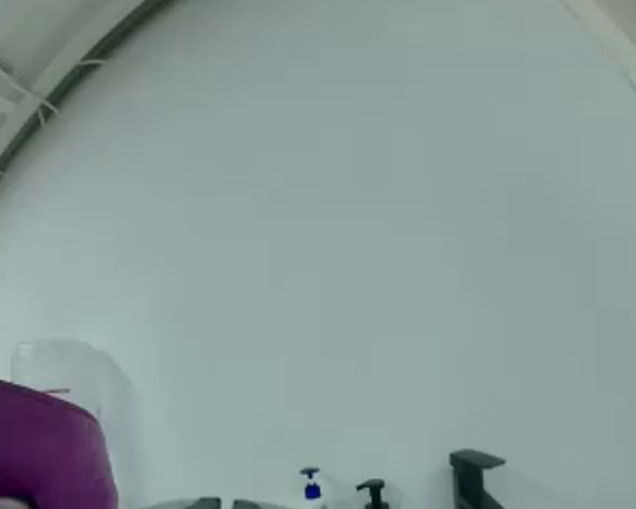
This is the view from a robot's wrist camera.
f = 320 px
### What depth does the camera see the spot at column 265, row 417 at?
63.5 cm

### What's the depth to the spot at column 147, row 125?
105.6 cm

### Report the point-to-point distance between the spot at column 50, row 441 and the spot at column 183, row 385.
71.0 cm

### need distance the spot at column 168, row 263 to the spot at column 381, row 127
63.2 cm

### Is the camera more than 20 cm away from the spot at column 50, row 441?
no

### How far do you reckon the spot at column 147, row 125 is from the spot at column 228, row 439?
107.0 cm

### How much distance separates the camera from the spot at column 168, row 263?
84.1 cm

### The spot at column 183, row 385 is how far from the camera?
71.6 cm

